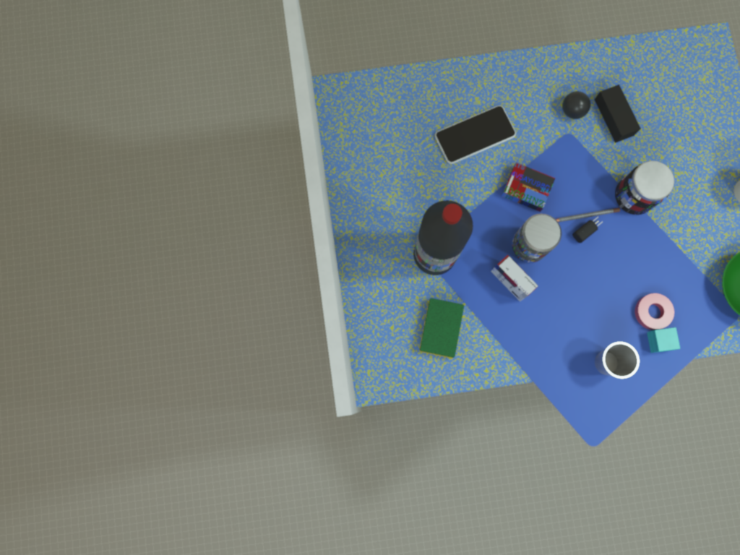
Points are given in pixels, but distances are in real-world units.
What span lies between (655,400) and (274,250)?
132.9 centimetres

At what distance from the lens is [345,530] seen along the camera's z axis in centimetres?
222.0

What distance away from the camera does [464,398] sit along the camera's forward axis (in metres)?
2.292

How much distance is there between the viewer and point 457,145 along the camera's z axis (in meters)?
1.481

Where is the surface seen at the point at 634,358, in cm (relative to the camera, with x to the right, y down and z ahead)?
(49.5, 15.1, 133.5)

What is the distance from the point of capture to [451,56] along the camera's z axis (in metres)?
2.505

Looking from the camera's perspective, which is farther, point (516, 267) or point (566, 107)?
point (566, 107)

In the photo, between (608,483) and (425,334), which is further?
(608,483)

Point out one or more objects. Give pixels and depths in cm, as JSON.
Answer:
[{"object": "cube", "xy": [663, 340], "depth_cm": 137.4}]

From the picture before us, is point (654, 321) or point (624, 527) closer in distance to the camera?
point (654, 321)

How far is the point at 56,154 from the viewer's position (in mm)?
2440

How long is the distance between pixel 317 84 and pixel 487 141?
0.378 meters

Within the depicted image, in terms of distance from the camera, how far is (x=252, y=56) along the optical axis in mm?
2505

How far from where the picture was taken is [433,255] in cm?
127.0

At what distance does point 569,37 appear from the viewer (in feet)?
8.261

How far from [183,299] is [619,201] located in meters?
1.455

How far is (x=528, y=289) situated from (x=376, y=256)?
1.016ft

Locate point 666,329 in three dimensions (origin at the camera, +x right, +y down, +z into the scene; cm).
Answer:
(57.2, 10.0, 137.8)
